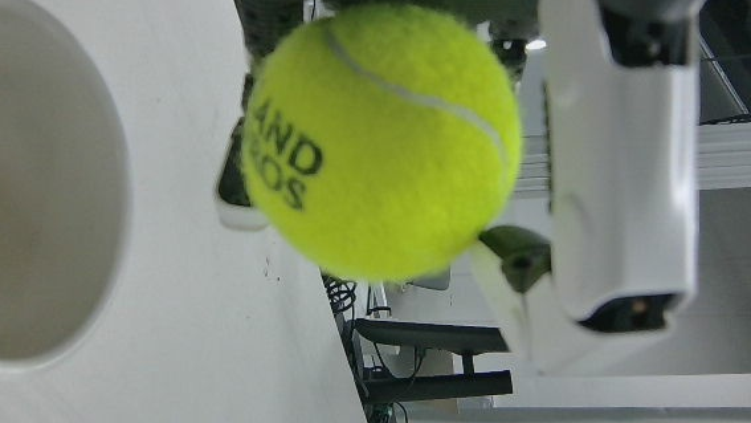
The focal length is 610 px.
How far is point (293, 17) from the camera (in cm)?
12.5
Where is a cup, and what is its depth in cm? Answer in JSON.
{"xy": [28, 182], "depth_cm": 19.9}
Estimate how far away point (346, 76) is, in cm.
10.2
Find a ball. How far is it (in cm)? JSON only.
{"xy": [384, 142], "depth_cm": 10.1}
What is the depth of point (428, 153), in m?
0.102
